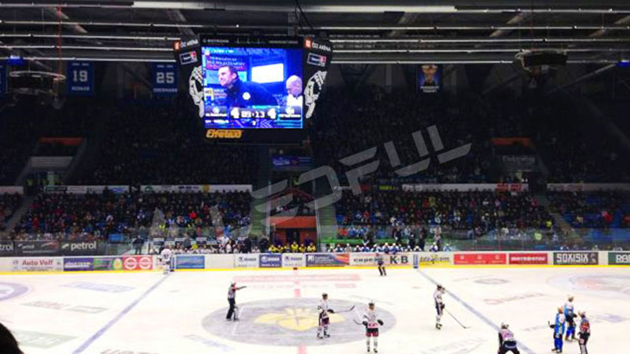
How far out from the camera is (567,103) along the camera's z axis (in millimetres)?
49688

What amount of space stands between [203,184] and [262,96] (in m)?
25.1

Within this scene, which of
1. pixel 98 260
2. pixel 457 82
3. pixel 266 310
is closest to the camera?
pixel 266 310

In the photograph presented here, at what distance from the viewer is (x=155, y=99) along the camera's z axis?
49062 millimetres

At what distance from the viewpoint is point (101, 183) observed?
4050cm

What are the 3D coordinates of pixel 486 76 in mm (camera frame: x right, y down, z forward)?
(14727, -8645, 50656)

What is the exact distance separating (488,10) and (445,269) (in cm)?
1543

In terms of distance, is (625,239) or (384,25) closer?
(384,25)

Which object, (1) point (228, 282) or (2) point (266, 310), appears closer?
(2) point (266, 310)

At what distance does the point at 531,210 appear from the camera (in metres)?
37.8

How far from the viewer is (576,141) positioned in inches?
1841

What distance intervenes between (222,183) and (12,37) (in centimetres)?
1754

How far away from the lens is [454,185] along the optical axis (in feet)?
134

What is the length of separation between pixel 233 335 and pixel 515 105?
39.9 meters

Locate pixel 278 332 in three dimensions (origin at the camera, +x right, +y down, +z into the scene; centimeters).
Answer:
(-112, 477, 1816)

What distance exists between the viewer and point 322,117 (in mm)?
47844

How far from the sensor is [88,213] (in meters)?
36.7

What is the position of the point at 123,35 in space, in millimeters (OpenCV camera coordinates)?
(-7891, -5841, 24266)

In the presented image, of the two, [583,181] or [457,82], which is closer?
[583,181]

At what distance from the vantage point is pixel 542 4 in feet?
64.5

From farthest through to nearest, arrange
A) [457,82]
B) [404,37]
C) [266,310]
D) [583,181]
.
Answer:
[457,82] → [583,181] → [404,37] → [266,310]

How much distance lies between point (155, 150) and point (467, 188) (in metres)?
23.1

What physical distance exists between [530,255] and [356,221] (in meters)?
10.5
